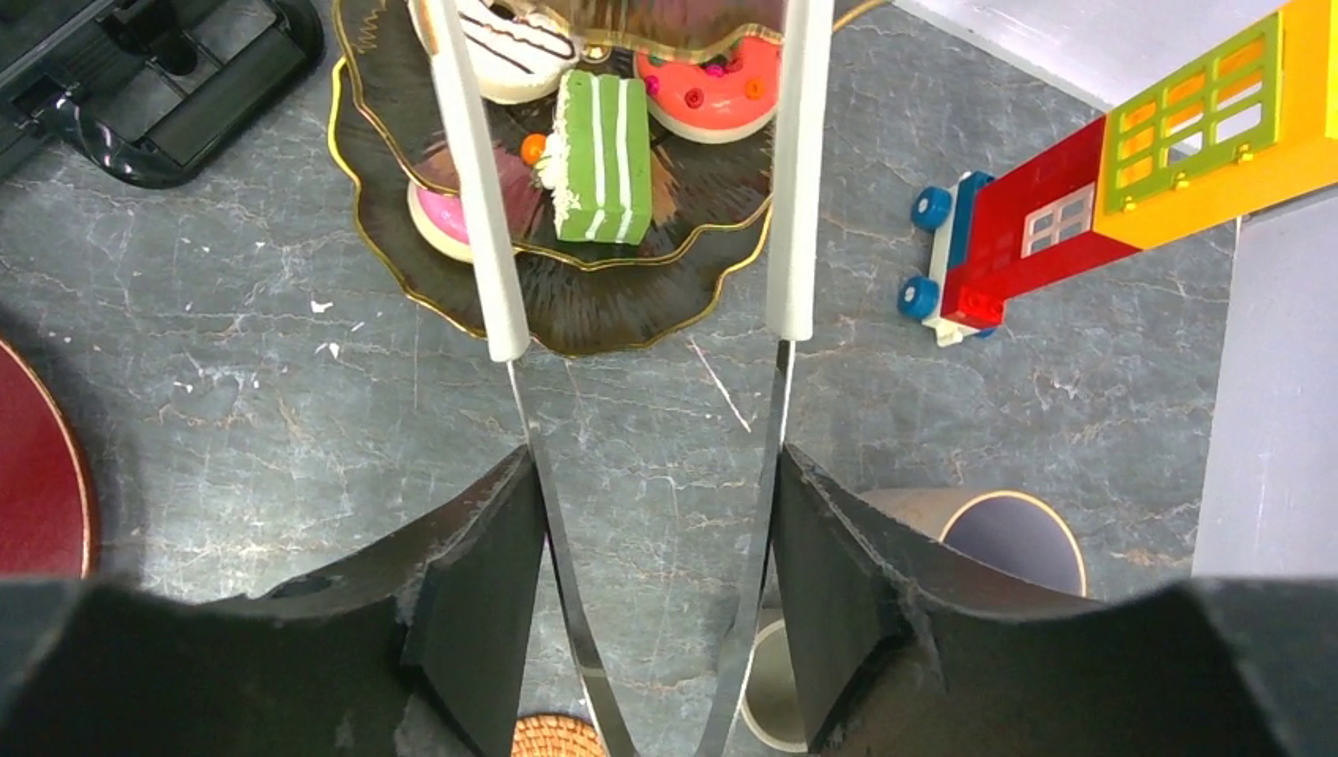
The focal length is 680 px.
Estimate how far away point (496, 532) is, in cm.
10.2
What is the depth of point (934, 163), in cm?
48.2
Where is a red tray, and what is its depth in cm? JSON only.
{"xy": [48, 524], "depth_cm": 32.4}
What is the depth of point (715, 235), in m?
0.400
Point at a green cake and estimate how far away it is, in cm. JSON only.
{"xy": [597, 172], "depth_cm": 26.1}
